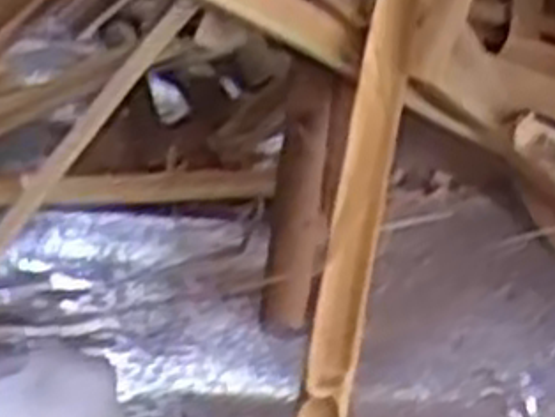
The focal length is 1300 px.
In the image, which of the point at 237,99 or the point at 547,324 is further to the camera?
the point at 237,99

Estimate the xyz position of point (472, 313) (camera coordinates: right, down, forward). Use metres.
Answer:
(0.143, 0.077, 0.939)

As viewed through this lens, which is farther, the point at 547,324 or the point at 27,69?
the point at 27,69

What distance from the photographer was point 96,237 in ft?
3.361

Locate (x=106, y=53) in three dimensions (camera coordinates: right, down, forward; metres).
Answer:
(-0.148, -0.135, 1.145)

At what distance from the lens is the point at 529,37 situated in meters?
1.103

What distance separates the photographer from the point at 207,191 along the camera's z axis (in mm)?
1047

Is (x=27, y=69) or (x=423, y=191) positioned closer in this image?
(x=423, y=191)

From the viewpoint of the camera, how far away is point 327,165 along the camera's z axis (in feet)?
3.127

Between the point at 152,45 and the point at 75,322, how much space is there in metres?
0.223

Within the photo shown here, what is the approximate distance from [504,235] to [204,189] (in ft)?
0.798

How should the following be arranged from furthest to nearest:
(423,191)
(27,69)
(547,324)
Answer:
(27,69) → (423,191) → (547,324)

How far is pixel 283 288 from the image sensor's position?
926 millimetres

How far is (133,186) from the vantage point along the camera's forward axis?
1.050 metres

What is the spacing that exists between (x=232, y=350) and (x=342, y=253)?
0.117m

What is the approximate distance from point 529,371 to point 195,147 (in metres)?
0.354

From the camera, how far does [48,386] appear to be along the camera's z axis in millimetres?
921

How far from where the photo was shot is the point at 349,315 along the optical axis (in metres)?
0.872

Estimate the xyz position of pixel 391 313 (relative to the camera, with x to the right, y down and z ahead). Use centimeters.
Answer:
(8.4, 7.7, 94.9)

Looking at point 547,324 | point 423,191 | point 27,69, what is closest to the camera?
point 547,324

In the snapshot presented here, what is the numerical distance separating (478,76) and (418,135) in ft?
0.315

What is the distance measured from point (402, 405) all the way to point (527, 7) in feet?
1.400

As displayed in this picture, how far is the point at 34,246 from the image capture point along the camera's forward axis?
1017 mm
